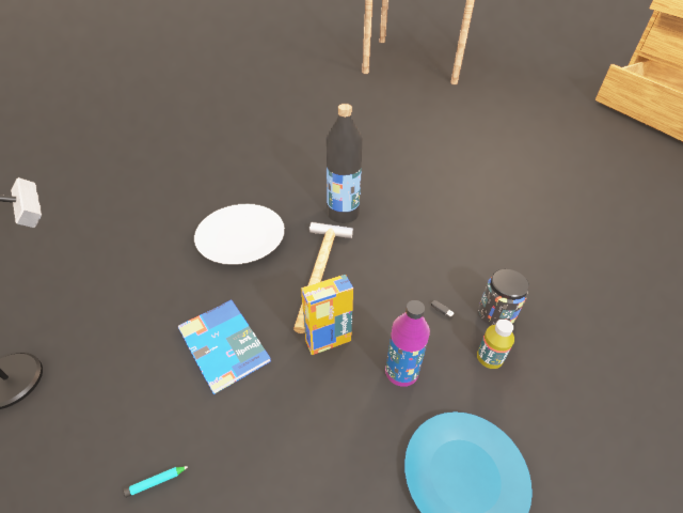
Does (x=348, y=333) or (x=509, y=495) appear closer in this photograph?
(x=509, y=495)

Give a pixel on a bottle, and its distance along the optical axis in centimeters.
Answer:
(496, 344), 81.2 centimeters

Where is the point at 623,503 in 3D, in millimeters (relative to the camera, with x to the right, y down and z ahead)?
(457, 400, 696)

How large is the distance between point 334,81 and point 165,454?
152.7 centimetres

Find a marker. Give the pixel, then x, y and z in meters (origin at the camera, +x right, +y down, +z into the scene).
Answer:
(153, 481), at (-0.307, 0.366, 0.700)

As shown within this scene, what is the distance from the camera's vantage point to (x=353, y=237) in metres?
1.13

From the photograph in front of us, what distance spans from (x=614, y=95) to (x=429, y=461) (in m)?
1.54

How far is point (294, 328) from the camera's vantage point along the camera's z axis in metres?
0.91

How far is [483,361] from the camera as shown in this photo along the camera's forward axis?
0.86m

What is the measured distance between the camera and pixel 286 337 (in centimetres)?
91.2

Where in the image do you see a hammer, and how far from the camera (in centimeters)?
(321, 258), 104.2 centimeters

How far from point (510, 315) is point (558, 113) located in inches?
42.56

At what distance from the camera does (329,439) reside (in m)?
0.76

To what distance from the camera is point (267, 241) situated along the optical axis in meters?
1.11

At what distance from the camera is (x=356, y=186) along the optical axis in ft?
3.62

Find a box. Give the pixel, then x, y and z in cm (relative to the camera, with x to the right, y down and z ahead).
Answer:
(328,313), at (-2.5, 10.7, 80.6)

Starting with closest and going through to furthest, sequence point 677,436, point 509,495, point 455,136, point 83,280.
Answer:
point 509,495, point 677,436, point 83,280, point 455,136

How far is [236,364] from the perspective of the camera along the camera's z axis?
85.2 cm

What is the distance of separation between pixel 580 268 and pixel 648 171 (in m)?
0.57

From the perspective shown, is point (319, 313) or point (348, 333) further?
point (348, 333)

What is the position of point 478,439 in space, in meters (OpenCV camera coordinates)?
(0.242, 0.323, 0.758)
